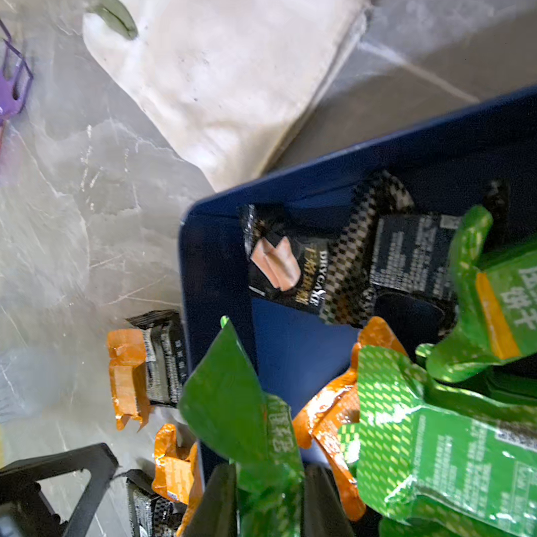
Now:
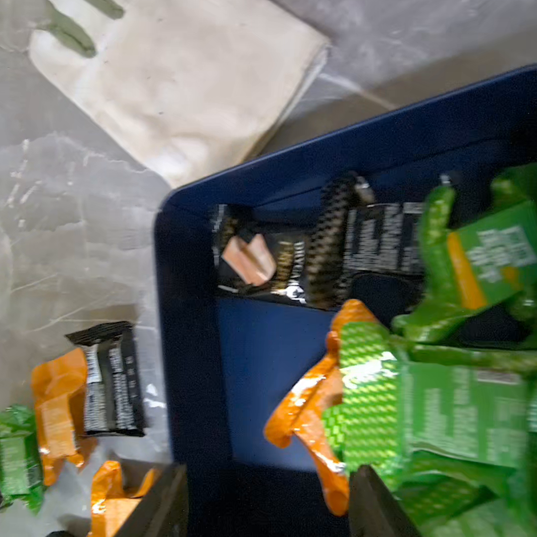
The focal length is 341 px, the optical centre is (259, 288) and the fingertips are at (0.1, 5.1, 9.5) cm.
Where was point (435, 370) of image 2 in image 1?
[450, 417]
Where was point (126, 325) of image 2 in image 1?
[174, 312]
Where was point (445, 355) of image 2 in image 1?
[467, 400]
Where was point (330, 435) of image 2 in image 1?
[345, 450]
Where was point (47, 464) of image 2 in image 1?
[118, 414]
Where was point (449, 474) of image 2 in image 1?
[451, 526]
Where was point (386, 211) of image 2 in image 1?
[420, 223]
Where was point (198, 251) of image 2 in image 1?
[228, 252]
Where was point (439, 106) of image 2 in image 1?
[482, 116]
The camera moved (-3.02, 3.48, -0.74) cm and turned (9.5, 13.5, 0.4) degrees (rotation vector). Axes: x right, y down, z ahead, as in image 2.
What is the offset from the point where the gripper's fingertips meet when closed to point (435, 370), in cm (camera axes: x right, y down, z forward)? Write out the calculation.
Match in image 1: (450, 417)
Lens distortion: small
Without the rotation = (450, 417) rotated by (-9.5, -13.5, -0.4) degrees = (366, 469)
Disparity in y = 469 - 370 = 99 px
Pixels from centre = 469 - 288 = 181 px
Depth = (focal length × move down - pixels from centre × move ahead) / disparity = (341 × 3.48 - 181 × (-0.74)) / 99 = (1186.68 - (-133.94)) / 99 = 1320.62 / 99 = 13.3 cm
Right of the camera ≈ 6.8 cm
Down from the camera ≈ 3.0 cm
Offset = (right, down, depth) - fingertips = (6.8, 3.0, 13.3) - (0.1, 5.1, 9.5) = (6.7, -2.1, 3.8) cm
Between the fingers? no
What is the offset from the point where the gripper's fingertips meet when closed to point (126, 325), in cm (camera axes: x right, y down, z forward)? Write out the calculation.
Match in image 1: (174, 312)
Lens distortion: small
Without the rotation = (174, 312) rotated by (-9.5, -13.5, -0.4) degrees = (78, 376)
Disparity in y = 376 - 325 = 51 px
Pixels from centre = 376 - 288 = 88 px
Depth = (focal length × move down - pixels from centre × move ahead) / disparity = (341 × 3.48 - 88 × (-0.74)) / 51 = (1186.68 - (-65.12)) / 51 = 1251.8 / 51 = 24.5 cm
Right of the camera ≈ -9.5 cm
Down from the camera ≈ 2.5 cm
Offset = (right, down, depth) - fingertips = (-9.5, 2.5, 24.5) - (0.1, 5.1, 9.5) = (-9.6, -2.6, 15.0) cm
Between the fingers? no
